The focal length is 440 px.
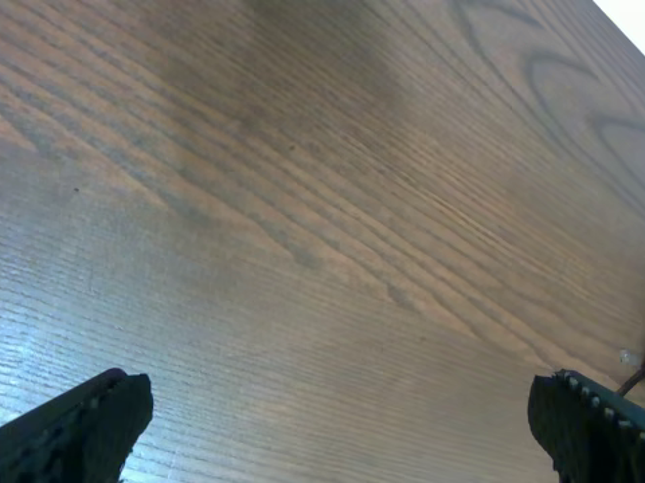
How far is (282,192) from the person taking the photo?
0.975 ft

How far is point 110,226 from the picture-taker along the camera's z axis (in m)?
0.258

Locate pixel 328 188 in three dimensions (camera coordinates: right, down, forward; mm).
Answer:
(5, -37, 310)

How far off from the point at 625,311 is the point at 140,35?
0.515 m

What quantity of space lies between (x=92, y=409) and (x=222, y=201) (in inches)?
8.15

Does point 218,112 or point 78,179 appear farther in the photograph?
point 218,112

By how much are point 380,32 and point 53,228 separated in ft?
0.831

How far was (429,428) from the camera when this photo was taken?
356 millimetres

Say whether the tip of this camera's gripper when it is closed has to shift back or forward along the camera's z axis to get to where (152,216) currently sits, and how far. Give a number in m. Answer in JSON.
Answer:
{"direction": "forward", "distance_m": 0.171}

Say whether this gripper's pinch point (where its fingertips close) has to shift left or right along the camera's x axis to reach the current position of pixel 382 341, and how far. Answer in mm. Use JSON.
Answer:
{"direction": "right", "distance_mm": 43}

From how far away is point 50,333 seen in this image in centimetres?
24.9

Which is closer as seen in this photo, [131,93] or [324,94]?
[131,93]

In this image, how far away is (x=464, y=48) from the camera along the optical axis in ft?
1.152

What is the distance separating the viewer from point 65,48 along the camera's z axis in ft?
0.802

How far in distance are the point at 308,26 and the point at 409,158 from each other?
11.9 cm

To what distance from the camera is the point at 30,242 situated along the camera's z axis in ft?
0.798

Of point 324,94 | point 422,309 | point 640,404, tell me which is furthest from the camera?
point 640,404

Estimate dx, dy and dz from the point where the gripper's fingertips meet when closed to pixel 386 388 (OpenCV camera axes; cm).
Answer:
(4.6, 8.1, 24.2)

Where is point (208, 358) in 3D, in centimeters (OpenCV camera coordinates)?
(-7.2, 7.5, 28.3)

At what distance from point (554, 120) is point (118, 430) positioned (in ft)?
1.404

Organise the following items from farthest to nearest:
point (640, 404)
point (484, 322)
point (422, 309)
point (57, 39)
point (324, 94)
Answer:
point (640, 404) > point (484, 322) > point (422, 309) > point (324, 94) > point (57, 39)

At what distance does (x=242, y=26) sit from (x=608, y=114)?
37.2 centimetres

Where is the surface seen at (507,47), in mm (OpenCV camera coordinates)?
(161, -168, 369)

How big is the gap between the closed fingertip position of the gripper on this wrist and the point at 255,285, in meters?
0.204

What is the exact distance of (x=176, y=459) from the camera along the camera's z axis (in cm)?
27.8

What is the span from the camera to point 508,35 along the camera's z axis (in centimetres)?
36.9

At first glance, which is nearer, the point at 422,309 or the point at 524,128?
the point at 422,309
